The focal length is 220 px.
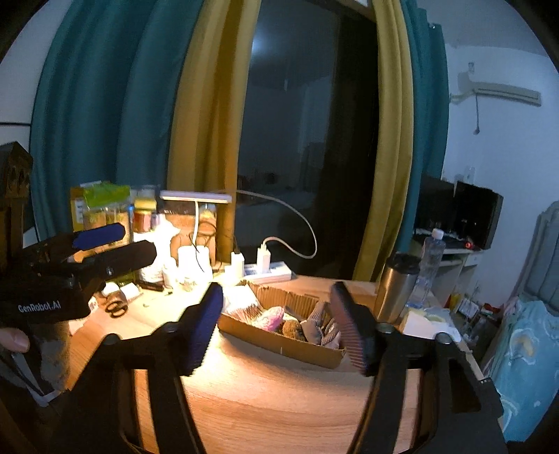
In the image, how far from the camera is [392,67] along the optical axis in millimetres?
717

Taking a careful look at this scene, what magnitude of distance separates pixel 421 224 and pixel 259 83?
1356 mm

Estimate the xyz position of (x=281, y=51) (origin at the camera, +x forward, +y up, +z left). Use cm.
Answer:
(80.8, 88.6, -2.7)

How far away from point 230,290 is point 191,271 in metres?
0.14

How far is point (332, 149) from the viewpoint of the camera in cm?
104.8

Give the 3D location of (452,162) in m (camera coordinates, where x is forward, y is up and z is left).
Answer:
(1.402, 0.596, -1.598)

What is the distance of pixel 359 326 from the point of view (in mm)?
84

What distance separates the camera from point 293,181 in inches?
41.23

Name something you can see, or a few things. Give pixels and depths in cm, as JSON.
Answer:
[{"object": "pink plush toy", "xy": [270, 317], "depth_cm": 37.8}, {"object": "steel tumbler", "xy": [396, 286], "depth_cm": 40.8}, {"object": "brown scrubby ball", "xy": [291, 328], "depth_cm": 35.6}, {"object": "shallow cardboard box", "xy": [280, 340], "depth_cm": 33.9}]

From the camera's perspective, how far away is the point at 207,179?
2.365 ft

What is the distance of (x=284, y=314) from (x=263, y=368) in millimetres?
133

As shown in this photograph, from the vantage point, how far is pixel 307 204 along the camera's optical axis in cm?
109.5

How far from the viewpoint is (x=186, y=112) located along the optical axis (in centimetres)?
56.6

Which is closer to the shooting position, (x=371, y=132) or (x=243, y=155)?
(x=243, y=155)

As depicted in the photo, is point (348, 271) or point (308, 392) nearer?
point (308, 392)

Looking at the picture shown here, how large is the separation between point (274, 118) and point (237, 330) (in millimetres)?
891

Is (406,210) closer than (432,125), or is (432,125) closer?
(406,210)

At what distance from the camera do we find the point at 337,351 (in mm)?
302
